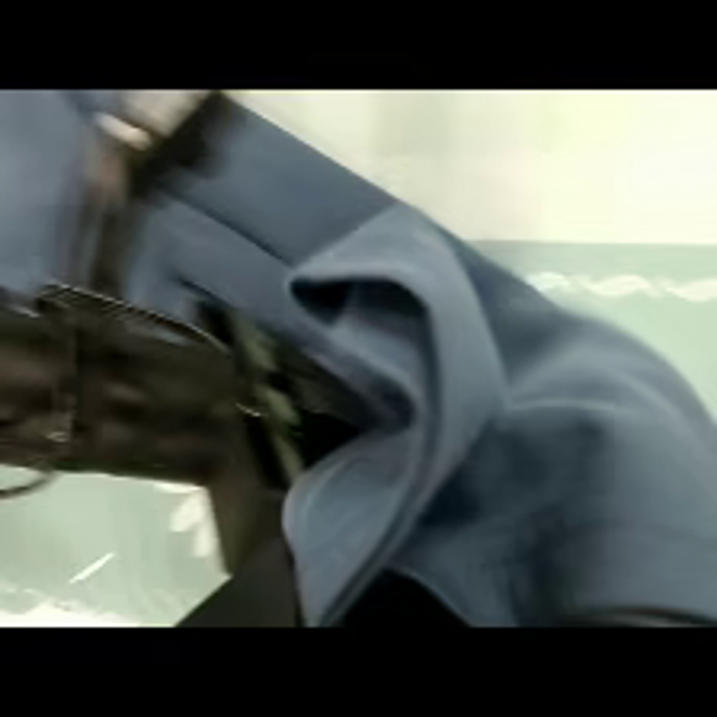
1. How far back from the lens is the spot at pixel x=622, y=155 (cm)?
33.5 centimetres
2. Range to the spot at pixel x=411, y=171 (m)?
0.378 metres
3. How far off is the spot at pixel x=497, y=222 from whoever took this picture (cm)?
36.3 centimetres
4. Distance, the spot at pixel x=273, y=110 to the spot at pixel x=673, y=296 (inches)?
9.0 inches
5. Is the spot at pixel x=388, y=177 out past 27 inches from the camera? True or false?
false
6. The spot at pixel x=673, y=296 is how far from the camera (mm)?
332 millimetres
